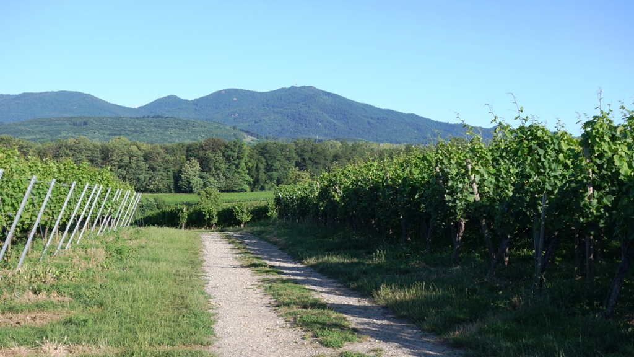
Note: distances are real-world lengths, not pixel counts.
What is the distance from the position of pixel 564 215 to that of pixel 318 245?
10.7m

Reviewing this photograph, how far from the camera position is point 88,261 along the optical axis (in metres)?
11.6

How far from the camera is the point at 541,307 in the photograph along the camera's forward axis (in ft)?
22.6

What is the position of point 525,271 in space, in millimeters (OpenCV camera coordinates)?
(3727, 1667, 9320)

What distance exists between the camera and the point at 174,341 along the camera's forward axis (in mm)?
6070

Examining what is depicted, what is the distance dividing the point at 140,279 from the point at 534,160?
24.6 ft

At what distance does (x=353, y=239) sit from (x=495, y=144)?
7.31m

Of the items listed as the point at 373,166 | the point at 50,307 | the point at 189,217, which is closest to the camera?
the point at 50,307

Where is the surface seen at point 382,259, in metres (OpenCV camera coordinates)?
(1.56, 1.93, 12.45)

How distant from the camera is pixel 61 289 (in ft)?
27.8

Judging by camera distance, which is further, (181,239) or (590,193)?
(181,239)

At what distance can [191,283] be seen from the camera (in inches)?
403

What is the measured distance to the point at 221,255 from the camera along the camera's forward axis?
16.8 meters

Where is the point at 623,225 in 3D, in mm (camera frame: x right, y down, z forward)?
(3883, 592, 6594)

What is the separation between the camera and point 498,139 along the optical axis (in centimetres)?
1062

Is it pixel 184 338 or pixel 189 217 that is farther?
pixel 189 217

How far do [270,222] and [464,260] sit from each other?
2917 centimetres

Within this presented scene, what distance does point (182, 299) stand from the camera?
847cm

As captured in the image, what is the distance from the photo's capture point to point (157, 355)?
555cm

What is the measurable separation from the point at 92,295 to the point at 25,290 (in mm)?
1009

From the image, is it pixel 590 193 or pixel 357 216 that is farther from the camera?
pixel 357 216

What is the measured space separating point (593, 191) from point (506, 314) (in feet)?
7.11

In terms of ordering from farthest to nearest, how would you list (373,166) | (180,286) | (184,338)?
(373,166) → (180,286) → (184,338)
